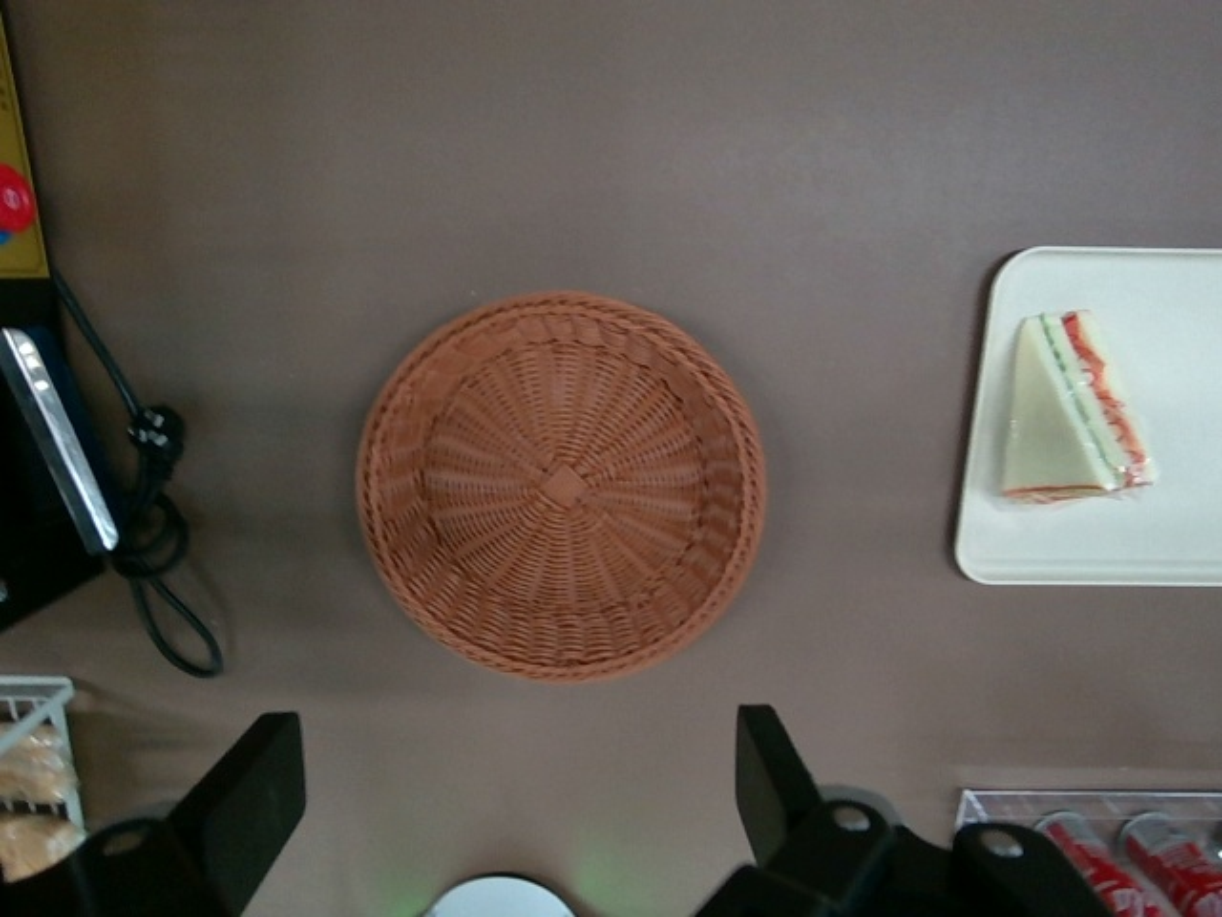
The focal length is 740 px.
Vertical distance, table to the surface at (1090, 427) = 4 cm
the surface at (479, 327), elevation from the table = 6 cm
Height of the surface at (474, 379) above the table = 2 cm
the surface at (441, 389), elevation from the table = 3 cm
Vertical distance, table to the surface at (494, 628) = 3 cm
